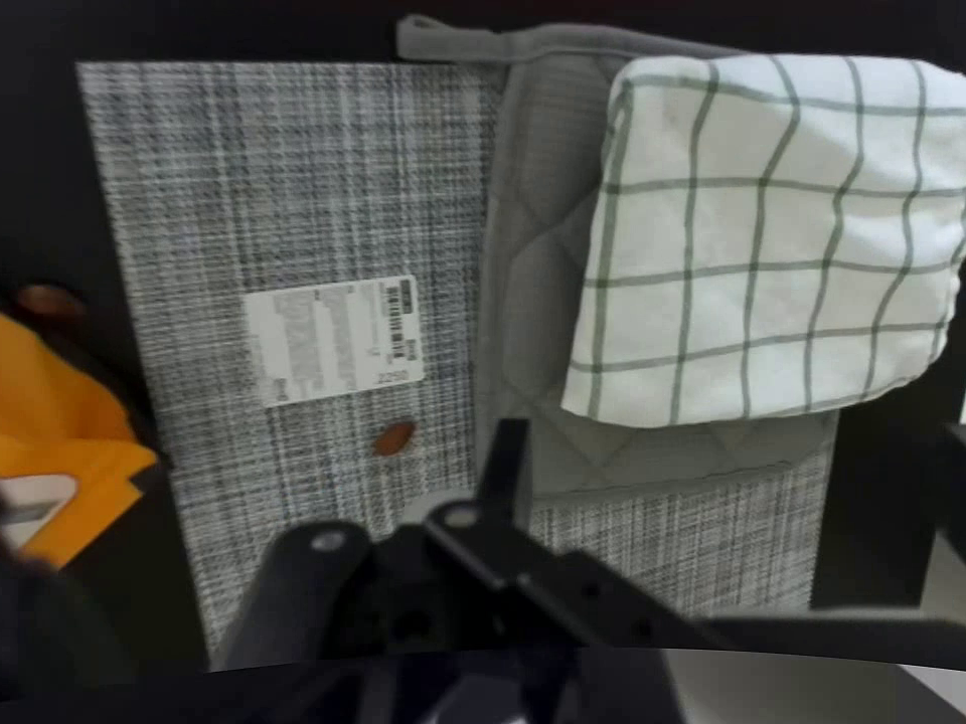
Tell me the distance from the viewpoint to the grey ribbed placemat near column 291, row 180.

25 cm from the camera.

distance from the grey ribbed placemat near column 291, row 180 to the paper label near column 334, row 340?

Estimated: 6 cm.

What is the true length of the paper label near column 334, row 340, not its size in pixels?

Roughly 6 cm at its longest.

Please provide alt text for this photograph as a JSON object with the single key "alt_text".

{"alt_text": "Overhead view from a gripper camera of a dark surface with a woven mat, a printed label, almond-like brown items and folded textiles."}

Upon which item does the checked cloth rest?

The checked cloth rests on a grey quilted pot holder or similar padded fabric item.

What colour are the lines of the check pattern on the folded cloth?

Green

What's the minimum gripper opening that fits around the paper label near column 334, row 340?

Maybe 4 cm.

